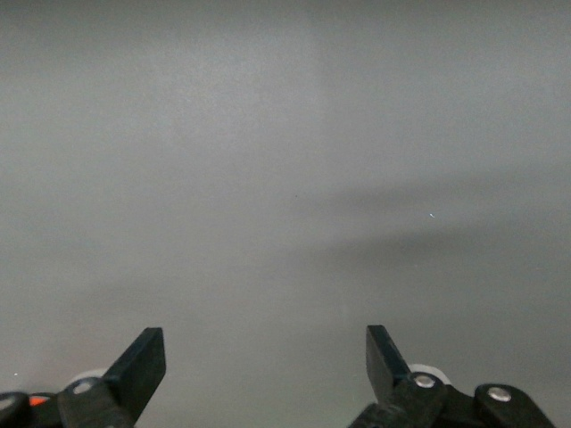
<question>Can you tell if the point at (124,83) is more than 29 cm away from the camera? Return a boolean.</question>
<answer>true</answer>
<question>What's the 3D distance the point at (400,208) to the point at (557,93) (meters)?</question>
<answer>Measured in 3D, the distance from the point at (400,208) to the point at (557,93) is 0.242 m.</answer>
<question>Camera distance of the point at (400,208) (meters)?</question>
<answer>In this image, the depth of the point at (400,208) is roughly 0.484 m.</answer>
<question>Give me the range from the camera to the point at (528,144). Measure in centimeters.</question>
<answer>The estimated depth of the point at (528,144) from the camera is 45.6 cm.</answer>
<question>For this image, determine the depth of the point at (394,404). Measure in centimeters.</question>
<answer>Looking through the camera, the point at (394,404) is about 9.3 cm away.</answer>
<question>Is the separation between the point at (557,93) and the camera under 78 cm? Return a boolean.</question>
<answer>true</answer>
